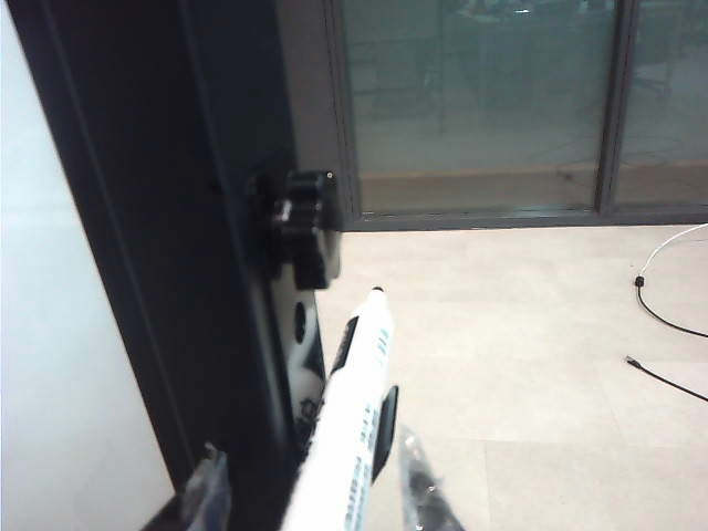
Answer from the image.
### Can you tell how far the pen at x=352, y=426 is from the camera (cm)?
Approx. 10.3 centimetres

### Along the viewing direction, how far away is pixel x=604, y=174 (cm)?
Approx. 200.2 centimetres

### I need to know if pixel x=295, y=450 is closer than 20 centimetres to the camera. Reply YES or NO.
YES

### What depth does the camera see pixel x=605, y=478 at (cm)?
Approx. 106.9 centimetres

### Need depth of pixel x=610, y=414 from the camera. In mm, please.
Approx. 1230 millimetres

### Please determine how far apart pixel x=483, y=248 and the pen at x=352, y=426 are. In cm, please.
Approx. 202.0 centimetres

